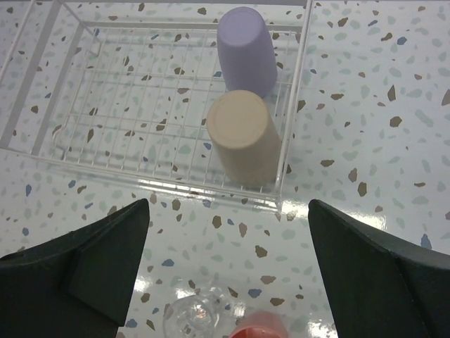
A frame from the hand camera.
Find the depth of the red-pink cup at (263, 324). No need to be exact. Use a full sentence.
In this image, the depth of the red-pink cup at (263, 324) is roughly 11 inches.

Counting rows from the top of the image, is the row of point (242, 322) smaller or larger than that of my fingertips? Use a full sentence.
The row number is larger for point (242, 322).

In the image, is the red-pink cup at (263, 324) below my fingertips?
Yes.

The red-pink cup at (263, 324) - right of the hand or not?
yes

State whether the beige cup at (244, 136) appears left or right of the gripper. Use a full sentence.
In the photo, the beige cup at (244, 136) is found to the right of the gripper.

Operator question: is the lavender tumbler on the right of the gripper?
yes

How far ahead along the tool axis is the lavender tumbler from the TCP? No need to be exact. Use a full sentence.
Looking down the gripper's axis, the fingertips are behind the lavender tumbler by 9 inches.

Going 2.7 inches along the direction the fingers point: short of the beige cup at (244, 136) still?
yes

